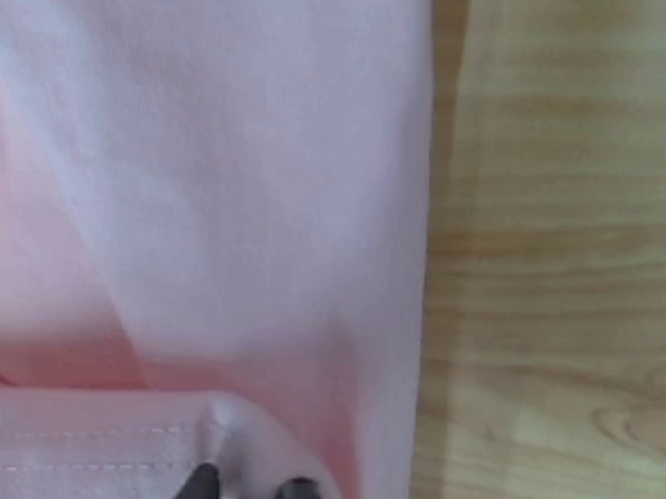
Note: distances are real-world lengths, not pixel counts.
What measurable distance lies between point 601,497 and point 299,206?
82mm

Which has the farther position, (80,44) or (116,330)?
(116,330)

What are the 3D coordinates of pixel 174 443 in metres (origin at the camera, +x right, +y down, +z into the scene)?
(-0.028, 0.035, 0.152)

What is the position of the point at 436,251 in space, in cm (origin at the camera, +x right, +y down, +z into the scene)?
(1.8, 0.1, 15.4)

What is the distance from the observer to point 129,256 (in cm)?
15.7

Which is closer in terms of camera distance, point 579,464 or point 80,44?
point 80,44

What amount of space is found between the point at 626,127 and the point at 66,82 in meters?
0.089

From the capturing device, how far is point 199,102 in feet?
0.470

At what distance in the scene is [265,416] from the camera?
15.6 cm

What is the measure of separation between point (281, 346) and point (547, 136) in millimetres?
57

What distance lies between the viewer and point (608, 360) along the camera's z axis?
15.5 centimetres

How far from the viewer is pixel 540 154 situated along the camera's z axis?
0.468 ft

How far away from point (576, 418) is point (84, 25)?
0.109 m

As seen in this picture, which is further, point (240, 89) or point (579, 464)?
point (579, 464)

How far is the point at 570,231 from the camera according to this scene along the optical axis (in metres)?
0.147

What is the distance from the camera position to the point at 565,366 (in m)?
0.158

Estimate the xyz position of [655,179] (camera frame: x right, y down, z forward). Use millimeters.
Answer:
(49, -10, 140)

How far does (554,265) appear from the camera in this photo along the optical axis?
0.493 feet

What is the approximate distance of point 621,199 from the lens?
0.143 metres

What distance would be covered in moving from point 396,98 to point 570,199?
3.3 centimetres
